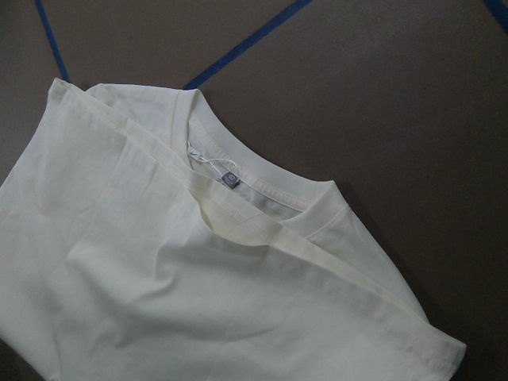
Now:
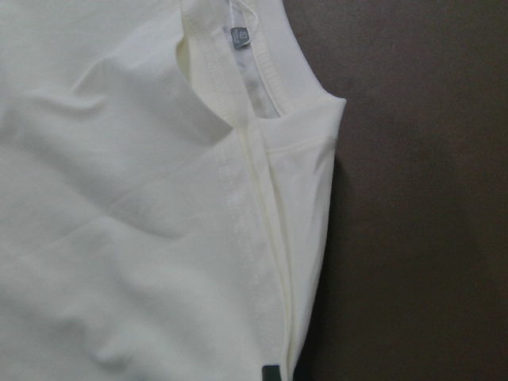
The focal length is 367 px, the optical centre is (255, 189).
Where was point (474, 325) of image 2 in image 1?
out of view
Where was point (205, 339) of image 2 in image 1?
out of view
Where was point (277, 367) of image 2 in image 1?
out of view
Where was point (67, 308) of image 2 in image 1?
out of view
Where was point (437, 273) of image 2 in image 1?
out of view
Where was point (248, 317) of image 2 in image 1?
out of view
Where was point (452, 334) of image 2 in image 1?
out of view
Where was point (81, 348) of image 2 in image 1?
out of view
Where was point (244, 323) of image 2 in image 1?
out of view
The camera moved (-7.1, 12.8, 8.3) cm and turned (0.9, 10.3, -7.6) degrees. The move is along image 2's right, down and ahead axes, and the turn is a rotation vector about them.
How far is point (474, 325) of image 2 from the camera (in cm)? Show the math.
Same point in image 1: out of view, so can't triangulate
Depth ≈ 19.7 cm
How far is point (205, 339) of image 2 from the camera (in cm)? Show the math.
Same point in image 1: out of view, so can't triangulate
Depth ≈ 23.1 cm
